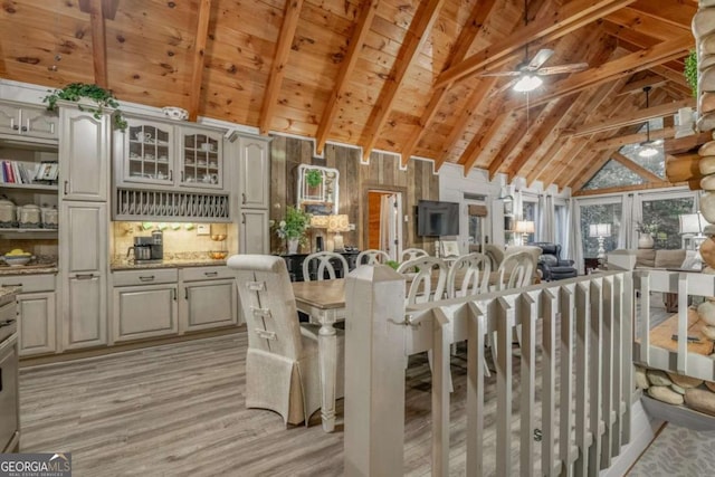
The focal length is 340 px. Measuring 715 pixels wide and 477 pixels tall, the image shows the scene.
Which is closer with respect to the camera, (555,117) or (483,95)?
(483,95)

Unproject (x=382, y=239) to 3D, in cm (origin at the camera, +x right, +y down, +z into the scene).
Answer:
(52, 2, 699)

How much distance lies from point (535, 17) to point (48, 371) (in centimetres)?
769

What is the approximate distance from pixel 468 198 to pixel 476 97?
2392 mm

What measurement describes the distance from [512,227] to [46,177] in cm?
850

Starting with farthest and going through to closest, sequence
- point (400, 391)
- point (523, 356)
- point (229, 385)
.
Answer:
point (229, 385)
point (523, 356)
point (400, 391)

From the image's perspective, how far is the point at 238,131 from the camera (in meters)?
4.32

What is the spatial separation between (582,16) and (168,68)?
4.80m

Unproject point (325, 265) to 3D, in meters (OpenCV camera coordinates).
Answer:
(-0.35, 0.29, 3.72)

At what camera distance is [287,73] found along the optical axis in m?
4.57

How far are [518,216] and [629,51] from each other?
12.6 ft

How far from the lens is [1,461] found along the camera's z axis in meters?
1.43

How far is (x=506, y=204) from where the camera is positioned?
8320 mm

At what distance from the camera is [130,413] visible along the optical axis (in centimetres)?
222

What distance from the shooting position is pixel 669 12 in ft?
13.5

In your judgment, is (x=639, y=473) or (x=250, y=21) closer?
(x=639, y=473)

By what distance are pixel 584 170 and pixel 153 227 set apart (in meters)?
10.9

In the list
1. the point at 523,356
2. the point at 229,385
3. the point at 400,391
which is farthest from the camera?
the point at 229,385

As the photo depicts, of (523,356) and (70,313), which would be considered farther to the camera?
(70,313)

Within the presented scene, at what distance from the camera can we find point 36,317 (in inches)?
121

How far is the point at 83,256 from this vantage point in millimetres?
3283

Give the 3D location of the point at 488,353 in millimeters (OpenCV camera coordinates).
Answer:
(1291, 1132, 3344)

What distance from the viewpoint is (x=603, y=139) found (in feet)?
28.5
